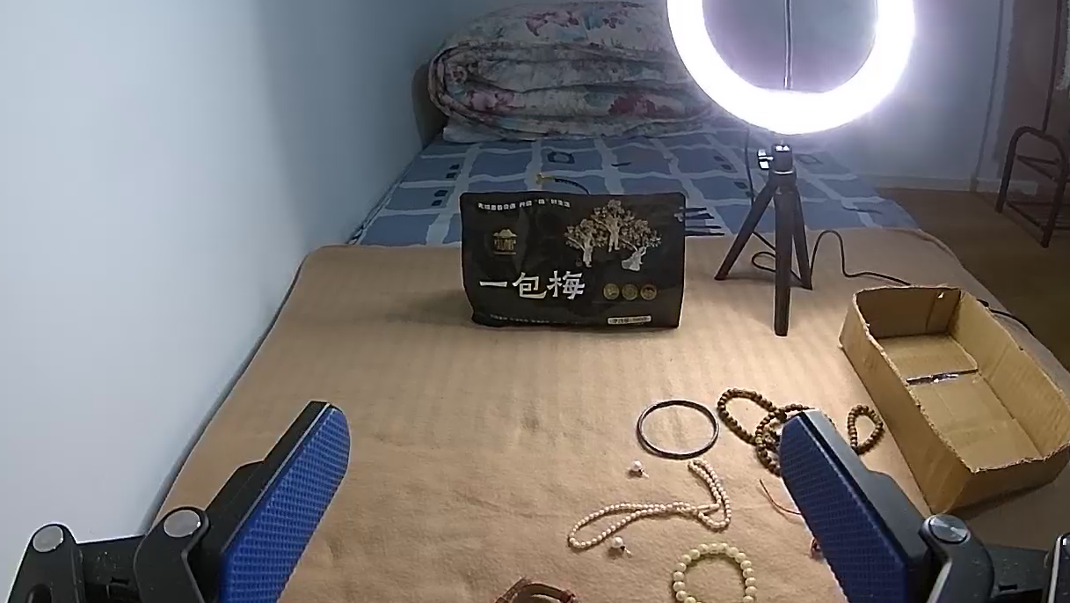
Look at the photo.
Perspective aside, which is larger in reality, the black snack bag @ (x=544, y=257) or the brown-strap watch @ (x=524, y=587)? the black snack bag
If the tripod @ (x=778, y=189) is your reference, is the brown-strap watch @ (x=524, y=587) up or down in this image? down
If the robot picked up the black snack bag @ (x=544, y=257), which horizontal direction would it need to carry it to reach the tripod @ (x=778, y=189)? right
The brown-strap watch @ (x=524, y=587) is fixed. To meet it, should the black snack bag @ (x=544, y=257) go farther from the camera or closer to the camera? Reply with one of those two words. closer
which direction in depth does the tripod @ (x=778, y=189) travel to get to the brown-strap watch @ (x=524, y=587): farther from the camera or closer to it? closer
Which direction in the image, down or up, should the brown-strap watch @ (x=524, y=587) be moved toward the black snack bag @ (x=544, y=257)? up
